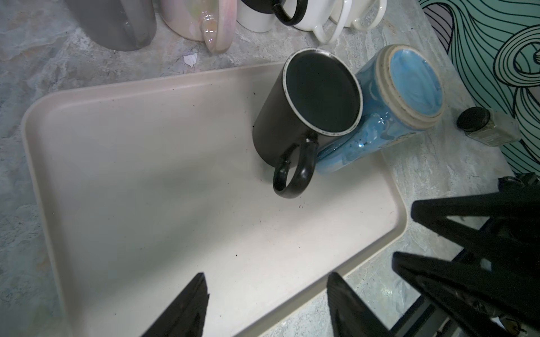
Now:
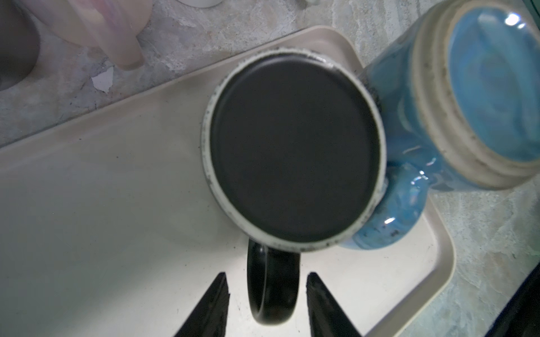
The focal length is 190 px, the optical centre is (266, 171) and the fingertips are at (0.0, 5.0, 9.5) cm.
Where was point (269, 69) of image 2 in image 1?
[311, 56]
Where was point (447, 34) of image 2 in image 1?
[390, 55]
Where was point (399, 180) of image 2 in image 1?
[368, 122]
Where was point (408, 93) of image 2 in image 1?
[373, 79]
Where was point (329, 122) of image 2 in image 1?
[337, 85]
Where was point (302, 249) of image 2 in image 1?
[322, 132]
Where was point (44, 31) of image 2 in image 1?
[160, 24]
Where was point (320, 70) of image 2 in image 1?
[333, 61]
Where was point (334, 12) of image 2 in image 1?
[335, 52]
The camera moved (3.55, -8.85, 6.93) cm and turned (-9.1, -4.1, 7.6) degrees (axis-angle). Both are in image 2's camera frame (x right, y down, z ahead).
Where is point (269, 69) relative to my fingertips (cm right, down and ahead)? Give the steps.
Match in image 1: (311, 56)
Lens distortion: small, but non-square pixels can throw off triangulation
Depth ≈ 8.1 cm
Right of the camera ≈ 0.1 cm
Down from the camera ≈ -4.1 cm
Offset = (right, down, depth) − fingertips = (0.1, -4.1, 8.1) − (0.0, 5.0, 9.5) = (0.1, -9.1, -1.4) cm
Is that point where the fingertips would close? no
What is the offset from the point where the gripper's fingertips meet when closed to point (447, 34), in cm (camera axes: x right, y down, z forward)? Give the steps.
Match in image 1: (390, 55)
Lens distortion: small, but non-square pixels can throw off triangulation
Depth ≈ 8.0 cm
Right of the camera ≈ 7.7 cm
Down from the camera ≈ -5.4 cm
Offset = (right, down, depth) − fingertips = (7.7, -5.4, 8.0) − (0.0, 5.0, 9.5) = (7.7, -10.4, -1.5) cm
Is that point where the fingertips would close? no
